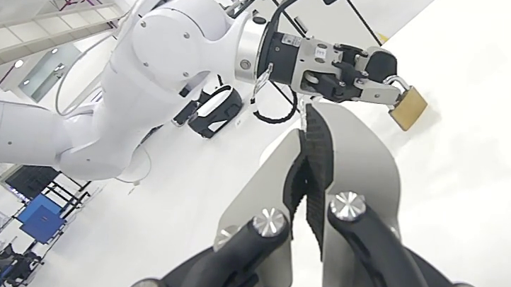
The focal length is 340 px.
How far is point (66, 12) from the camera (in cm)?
566.6
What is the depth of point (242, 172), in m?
2.720
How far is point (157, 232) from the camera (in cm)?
301.8
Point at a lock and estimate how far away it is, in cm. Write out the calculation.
Pixel: (410, 109)
Endpoints: (389, 111), (413, 87)
Apparent size = √((413 − 389)² + (111 − 87)²) = 34 px
True size ≈ 4.3 cm
Distance from the camera = focal length × true size ÷ apparent size = 340 × 4.3 ÷ 34 = 43.0 cm
